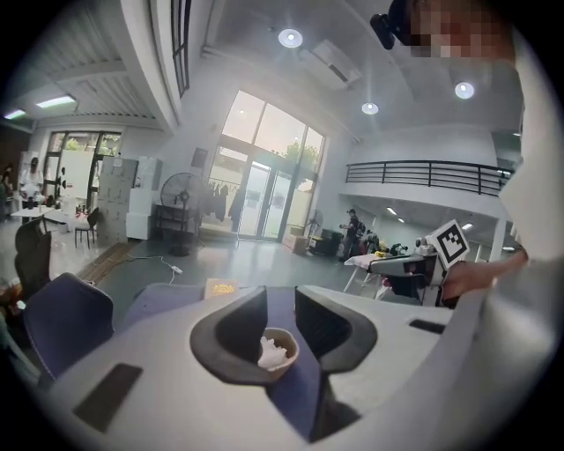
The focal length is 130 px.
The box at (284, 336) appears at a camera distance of 0.36m.
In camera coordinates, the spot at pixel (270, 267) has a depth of 2.60m.
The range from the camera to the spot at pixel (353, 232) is 4.04m.
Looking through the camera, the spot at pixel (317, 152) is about 4.43m away.
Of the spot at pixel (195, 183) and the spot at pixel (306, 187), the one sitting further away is the spot at pixel (306, 187).
